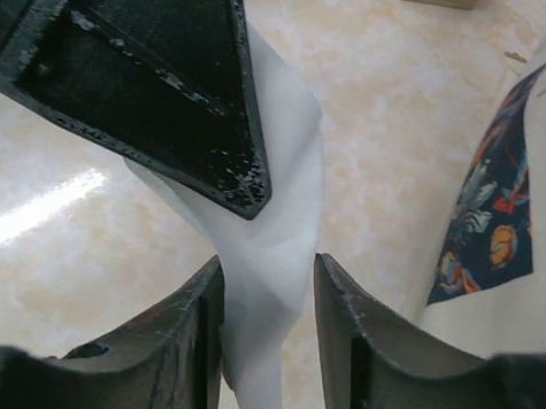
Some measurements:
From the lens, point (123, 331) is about 8.6 centimeters away.
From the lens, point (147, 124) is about 12.0 centimeters away.
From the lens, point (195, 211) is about 14.5 centimeters away.
